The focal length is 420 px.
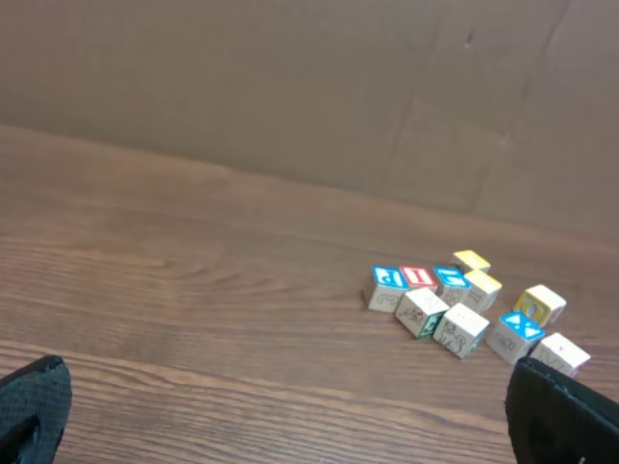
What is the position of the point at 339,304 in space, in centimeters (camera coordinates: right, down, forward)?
(2.7, 6.7, 39.1)

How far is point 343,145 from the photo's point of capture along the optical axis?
59.6cm

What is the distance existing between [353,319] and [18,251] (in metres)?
0.300

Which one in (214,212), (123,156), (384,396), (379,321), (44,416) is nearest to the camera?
(44,416)

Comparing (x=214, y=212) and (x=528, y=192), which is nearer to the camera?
(x=214, y=212)

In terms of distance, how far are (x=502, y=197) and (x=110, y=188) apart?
0.547m

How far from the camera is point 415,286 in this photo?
0.390 m

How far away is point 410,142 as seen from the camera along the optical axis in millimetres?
597

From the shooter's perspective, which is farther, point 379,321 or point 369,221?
point 369,221

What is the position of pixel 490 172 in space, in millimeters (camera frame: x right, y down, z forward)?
(261, -87, 623)

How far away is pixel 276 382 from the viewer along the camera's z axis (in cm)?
29.7

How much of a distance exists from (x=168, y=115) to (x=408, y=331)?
0.422 metres

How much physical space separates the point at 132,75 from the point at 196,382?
1.423ft

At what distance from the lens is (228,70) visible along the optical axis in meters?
0.541

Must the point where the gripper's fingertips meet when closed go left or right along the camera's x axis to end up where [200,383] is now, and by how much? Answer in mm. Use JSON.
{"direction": "left", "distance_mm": 67}

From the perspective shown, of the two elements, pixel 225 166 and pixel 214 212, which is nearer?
pixel 214 212

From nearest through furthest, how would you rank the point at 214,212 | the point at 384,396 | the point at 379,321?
the point at 384,396 < the point at 379,321 < the point at 214,212

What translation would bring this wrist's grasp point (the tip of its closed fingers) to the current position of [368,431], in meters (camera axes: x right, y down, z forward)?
(0.046, 0.099, 0.186)

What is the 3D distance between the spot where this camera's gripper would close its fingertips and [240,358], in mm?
224

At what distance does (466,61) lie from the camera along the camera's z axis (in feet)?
1.794

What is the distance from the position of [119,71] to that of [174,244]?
28.4 cm

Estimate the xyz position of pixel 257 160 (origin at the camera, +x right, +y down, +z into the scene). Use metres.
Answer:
(-0.076, -0.103, 0.603)

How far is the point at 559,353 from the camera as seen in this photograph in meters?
0.354

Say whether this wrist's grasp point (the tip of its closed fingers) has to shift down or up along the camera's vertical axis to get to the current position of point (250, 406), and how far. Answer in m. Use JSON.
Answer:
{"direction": "down", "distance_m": 0.082}

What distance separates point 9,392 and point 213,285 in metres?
0.304

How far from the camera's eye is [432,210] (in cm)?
63.5

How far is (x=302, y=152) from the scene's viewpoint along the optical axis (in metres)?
0.599
